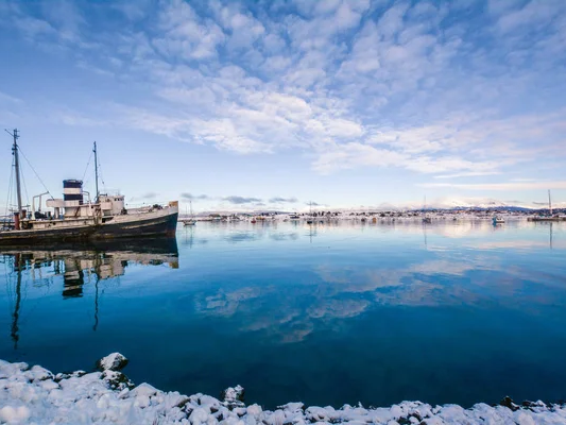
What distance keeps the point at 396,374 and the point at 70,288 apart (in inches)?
661

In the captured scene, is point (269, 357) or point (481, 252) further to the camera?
point (481, 252)

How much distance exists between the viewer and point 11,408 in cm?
465

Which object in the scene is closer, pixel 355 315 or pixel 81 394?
pixel 81 394

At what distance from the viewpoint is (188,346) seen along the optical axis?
859cm

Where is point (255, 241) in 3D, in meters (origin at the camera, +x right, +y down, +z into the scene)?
(-3.96, 4.18, 42.18)

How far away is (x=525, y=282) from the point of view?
16.5 meters

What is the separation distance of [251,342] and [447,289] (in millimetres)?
10749

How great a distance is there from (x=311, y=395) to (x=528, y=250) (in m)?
33.3

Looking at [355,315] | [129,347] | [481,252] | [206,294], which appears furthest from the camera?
[481,252]

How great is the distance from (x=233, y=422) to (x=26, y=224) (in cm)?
5195

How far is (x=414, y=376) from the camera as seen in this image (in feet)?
23.4

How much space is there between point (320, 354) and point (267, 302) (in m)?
5.02

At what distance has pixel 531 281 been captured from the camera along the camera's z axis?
1673cm

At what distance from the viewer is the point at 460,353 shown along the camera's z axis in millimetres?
8265

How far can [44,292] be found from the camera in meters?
14.9

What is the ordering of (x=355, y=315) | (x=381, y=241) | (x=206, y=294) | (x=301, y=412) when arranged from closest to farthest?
1. (x=301, y=412)
2. (x=355, y=315)
3. (x=206, y=294)
4. (x=381, y=241)

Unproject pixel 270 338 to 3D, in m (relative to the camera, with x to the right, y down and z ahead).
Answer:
(-0.40, 3.86, 9.17)

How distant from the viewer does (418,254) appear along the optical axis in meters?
27.2

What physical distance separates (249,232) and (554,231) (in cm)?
5923

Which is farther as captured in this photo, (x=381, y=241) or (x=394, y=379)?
(x=381, y=241)

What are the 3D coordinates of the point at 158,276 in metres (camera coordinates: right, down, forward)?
(-8.03, 4.17, 19.01)

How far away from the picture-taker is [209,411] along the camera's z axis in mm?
5462
